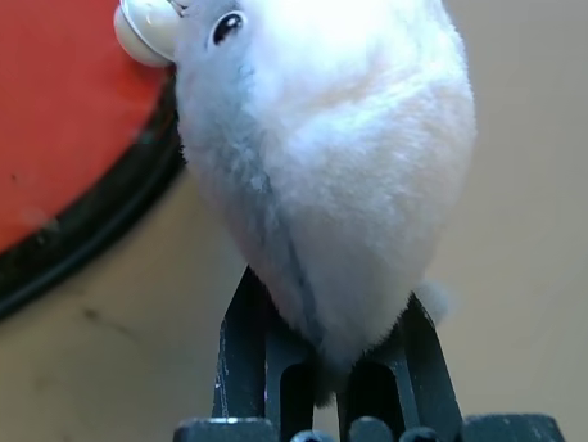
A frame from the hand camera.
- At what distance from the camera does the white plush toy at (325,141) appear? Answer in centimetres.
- 7.8 cm
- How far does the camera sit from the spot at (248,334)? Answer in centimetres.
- 9.2 cm
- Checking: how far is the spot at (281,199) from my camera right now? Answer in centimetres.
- 7.9 cm
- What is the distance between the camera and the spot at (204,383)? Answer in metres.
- 0.151 m
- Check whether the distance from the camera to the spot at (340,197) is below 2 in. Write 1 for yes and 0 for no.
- 0
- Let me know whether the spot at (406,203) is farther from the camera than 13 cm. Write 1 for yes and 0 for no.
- 0
